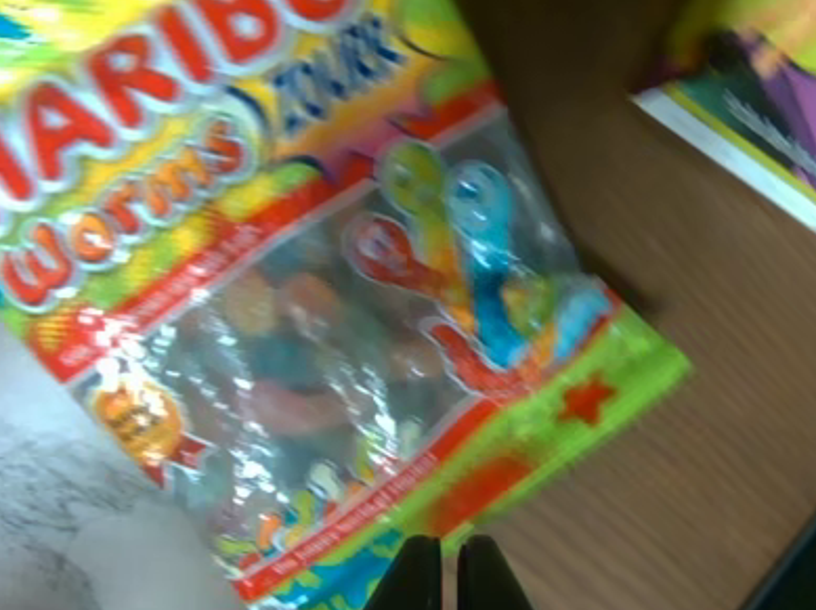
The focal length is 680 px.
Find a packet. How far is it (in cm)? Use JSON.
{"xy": [185, 143], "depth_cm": 15.6}
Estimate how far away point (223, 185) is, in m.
0.16
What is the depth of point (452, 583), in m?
0.21
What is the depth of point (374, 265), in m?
0.17
